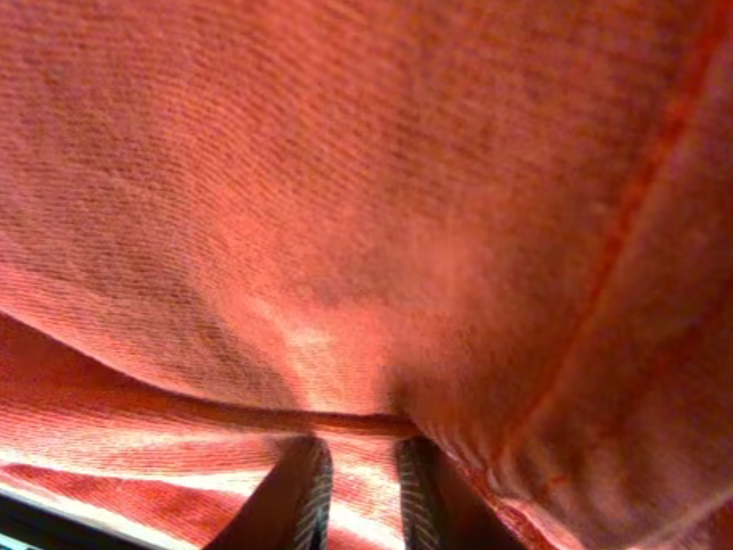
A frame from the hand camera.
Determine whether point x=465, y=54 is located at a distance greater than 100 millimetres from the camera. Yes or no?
No.
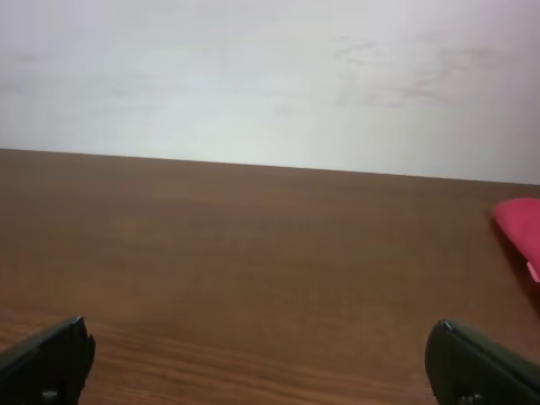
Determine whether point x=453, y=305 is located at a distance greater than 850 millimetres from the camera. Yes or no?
No.
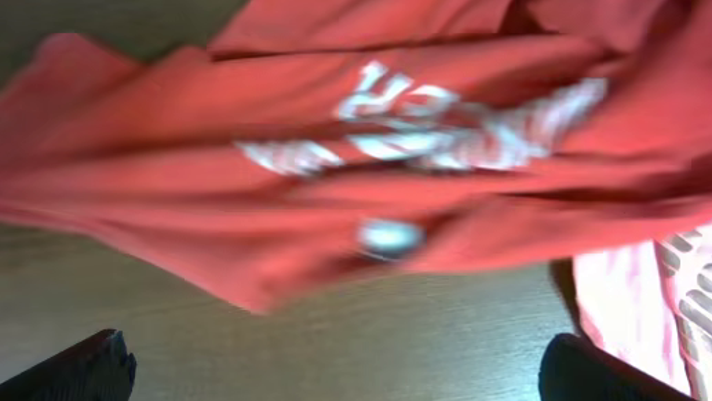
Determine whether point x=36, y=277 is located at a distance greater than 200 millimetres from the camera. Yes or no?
Yes.
